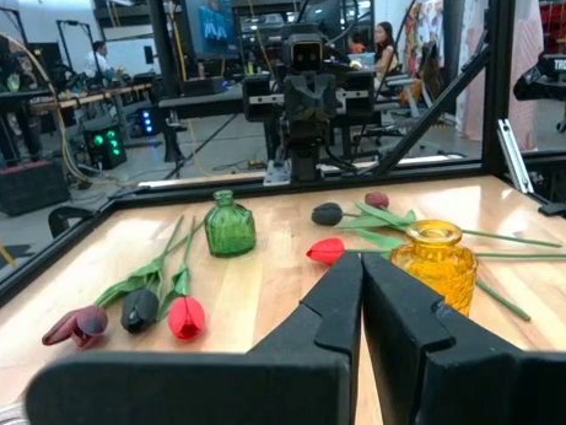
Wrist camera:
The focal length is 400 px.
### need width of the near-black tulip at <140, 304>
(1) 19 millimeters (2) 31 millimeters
(2)

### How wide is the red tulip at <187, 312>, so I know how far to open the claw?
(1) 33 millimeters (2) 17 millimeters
(1)

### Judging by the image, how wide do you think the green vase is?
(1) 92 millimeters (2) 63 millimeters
(2)

